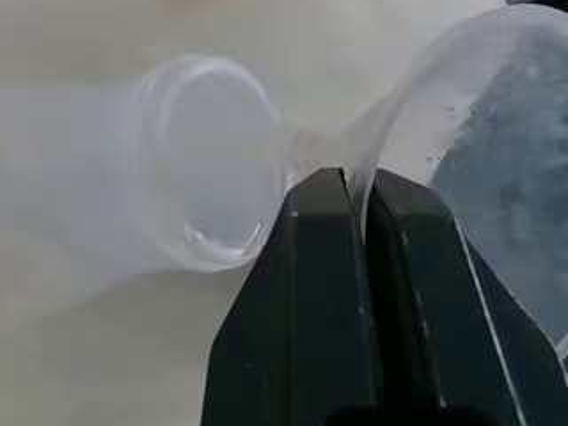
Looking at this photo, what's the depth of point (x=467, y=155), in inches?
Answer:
5.2
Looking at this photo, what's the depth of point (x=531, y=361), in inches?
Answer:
2.5
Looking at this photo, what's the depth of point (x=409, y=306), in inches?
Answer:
2.6
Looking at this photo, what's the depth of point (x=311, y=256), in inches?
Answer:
2.8
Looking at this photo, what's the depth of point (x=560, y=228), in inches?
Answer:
5.5
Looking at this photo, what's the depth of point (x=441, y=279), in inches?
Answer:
2.7
